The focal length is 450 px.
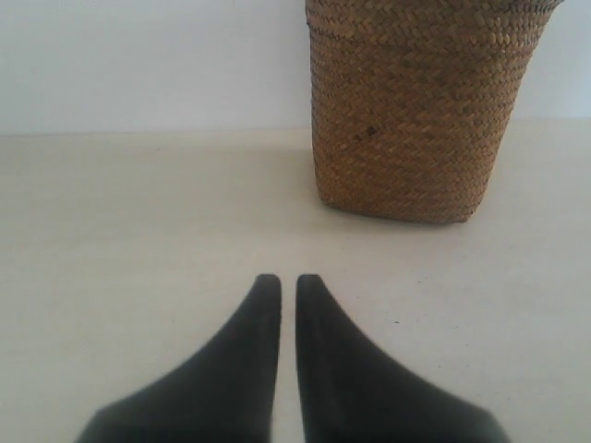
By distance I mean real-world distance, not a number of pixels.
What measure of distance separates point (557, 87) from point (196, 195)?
57.1cm

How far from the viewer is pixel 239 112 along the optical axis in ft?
2.152

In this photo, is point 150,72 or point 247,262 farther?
point 150,72

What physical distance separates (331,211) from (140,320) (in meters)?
0.221

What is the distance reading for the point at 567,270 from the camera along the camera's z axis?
40.6cm

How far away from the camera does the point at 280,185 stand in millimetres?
531

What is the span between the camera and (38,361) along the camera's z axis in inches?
12.52

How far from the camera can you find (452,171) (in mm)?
431

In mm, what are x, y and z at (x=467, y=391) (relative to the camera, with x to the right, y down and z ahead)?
(111, 122, 294)

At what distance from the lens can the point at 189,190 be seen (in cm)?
51.5

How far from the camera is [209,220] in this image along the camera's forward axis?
466 millimetres

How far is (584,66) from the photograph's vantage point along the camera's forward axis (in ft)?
2.255

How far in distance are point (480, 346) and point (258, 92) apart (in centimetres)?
44.7

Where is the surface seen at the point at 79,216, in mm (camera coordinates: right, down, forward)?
(-219, 16, 468)

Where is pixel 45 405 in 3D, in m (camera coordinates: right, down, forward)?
(-0.157, 0.129, 0.290)

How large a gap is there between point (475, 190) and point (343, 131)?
143 millimetres

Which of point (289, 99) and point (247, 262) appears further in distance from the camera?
point (289, 99)

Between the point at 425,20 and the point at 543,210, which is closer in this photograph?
the point at 425,20

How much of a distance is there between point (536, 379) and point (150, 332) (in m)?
0.270

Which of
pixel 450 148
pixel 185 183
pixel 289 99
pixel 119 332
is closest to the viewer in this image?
pixel 119 332

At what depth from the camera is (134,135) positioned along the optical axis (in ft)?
2.093

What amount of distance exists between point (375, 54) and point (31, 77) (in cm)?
45.7

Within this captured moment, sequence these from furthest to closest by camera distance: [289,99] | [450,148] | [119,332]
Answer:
[289,99]
[450,148]
[119,332]
